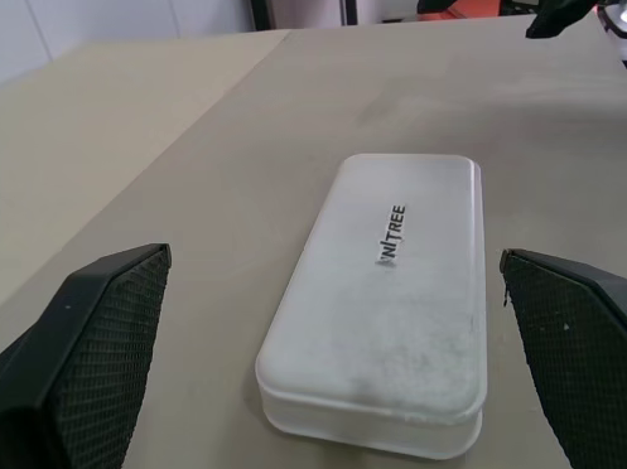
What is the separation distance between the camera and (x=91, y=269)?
0.08m

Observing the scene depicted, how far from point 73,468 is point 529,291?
0.259ft

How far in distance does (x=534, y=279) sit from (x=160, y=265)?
0.230 ft

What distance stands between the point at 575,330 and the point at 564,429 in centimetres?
1.7

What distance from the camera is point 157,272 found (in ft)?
0.31

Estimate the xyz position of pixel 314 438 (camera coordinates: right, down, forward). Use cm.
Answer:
(0.0, 7.9, 19.3)

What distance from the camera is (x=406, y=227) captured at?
0.25 m

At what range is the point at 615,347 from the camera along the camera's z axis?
0.07 m

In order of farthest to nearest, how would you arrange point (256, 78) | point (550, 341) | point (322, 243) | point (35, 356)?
point (256, 78) > point (322, 243) > point (550, 341) > point (35, 356)

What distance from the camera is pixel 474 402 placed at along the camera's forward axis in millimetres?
169

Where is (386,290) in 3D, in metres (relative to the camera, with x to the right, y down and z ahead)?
(0.031, 0.024, 0.211)

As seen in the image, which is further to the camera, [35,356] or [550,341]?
[550,341]

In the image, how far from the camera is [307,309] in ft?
0.67

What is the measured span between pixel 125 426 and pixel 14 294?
27.6cm

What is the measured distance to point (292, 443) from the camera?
0.19m

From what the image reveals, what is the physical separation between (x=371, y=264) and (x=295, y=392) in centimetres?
7.2

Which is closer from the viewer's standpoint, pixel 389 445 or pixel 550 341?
pixel 550 341

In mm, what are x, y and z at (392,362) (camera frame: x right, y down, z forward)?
(28, 46, 179)

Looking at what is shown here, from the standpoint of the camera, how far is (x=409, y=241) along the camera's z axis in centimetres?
23.9

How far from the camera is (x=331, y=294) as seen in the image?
0.694ft

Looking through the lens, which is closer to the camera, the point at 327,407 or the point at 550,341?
the point at 550,341

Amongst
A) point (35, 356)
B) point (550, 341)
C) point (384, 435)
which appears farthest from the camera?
point (384, 435)

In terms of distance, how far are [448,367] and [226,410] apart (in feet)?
0.32
